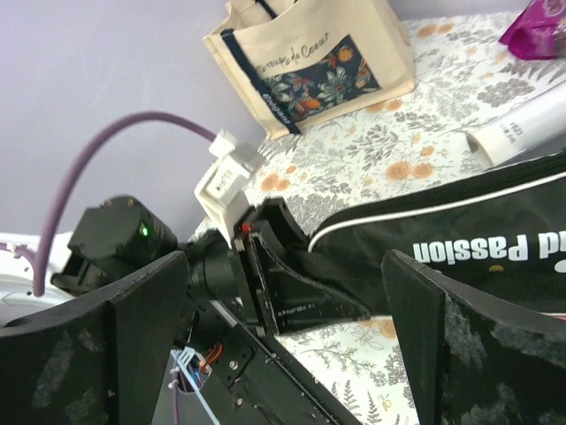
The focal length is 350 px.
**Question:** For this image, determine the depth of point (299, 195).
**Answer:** 67.4 centimetres

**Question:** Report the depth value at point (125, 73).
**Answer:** 66.0 centimetres

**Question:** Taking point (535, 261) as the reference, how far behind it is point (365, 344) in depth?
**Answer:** 26.2 centimetres

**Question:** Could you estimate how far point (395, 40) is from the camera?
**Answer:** 59.5 centimetres

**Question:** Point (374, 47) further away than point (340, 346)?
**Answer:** yes

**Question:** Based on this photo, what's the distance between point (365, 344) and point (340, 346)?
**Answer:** 3.7 centimetres

